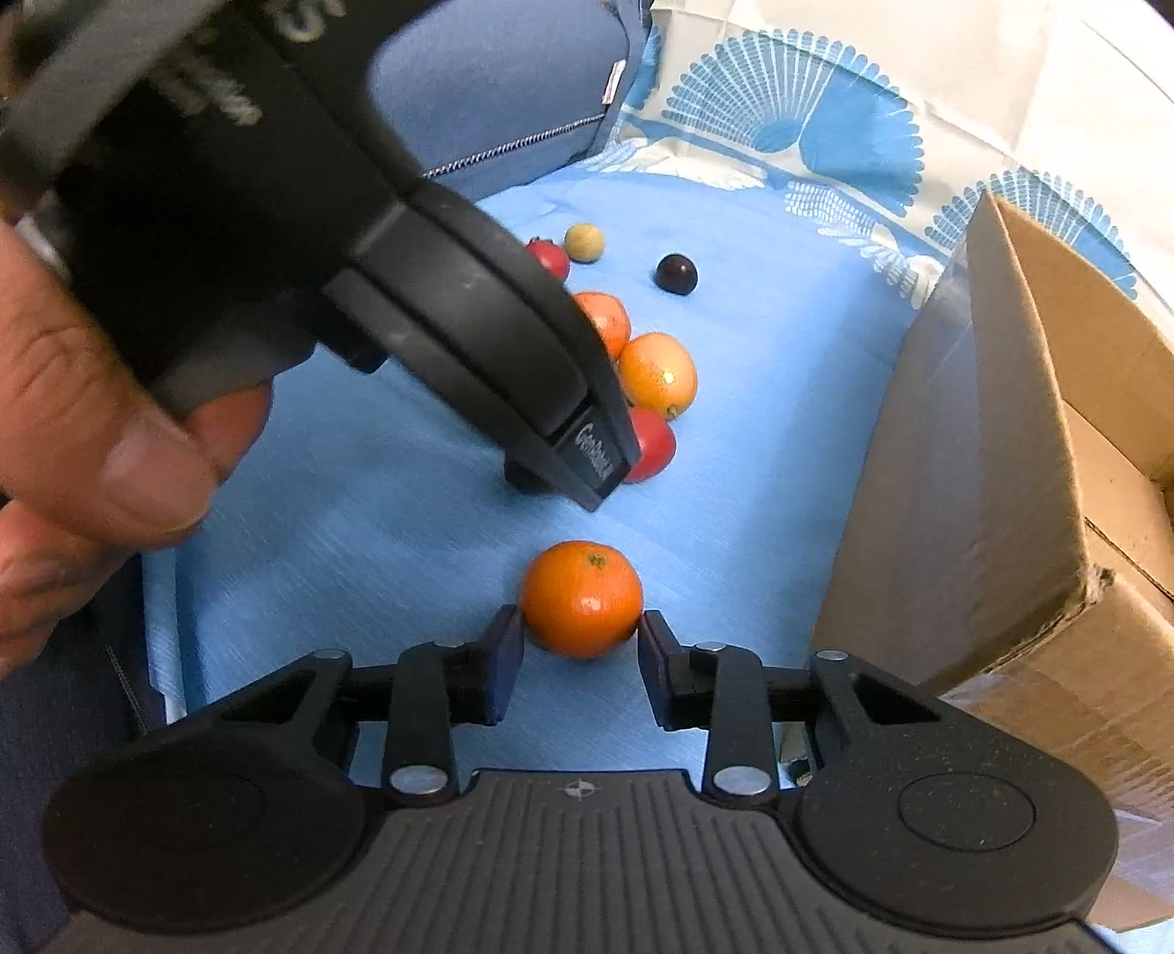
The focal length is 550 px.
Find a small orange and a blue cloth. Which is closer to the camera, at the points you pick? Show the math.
Small orange: at (580, 601), depth ≈ 12.9 cm
Blue cloth: at (368, 528), depth ≈ 19.3 cm
Depths: 12.9 < 19.3
Closer to the camera: small orange
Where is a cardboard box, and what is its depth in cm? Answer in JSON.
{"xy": [1004, 571], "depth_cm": 8.9}
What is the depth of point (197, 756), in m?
0.051
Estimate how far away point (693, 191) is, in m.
0.412
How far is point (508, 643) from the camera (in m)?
0.114
